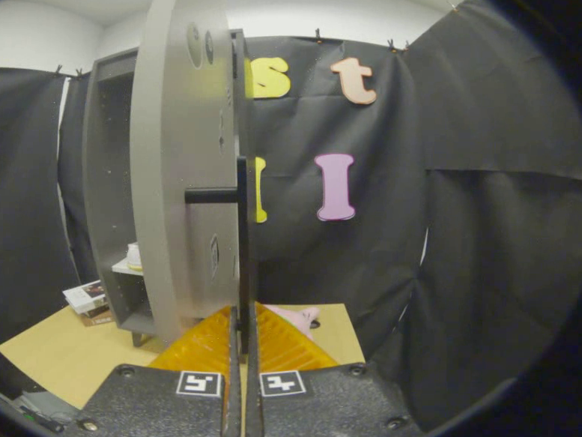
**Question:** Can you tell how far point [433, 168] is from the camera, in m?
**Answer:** 0.958 metres

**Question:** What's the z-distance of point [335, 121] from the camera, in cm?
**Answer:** 95.6 centimetres

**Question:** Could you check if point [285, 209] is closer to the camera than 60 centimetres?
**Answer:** No

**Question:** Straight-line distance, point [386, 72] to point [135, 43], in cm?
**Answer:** 142.6 centimetres

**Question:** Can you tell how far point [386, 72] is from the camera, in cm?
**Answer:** 90.0 centimetres

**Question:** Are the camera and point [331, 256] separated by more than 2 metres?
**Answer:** No

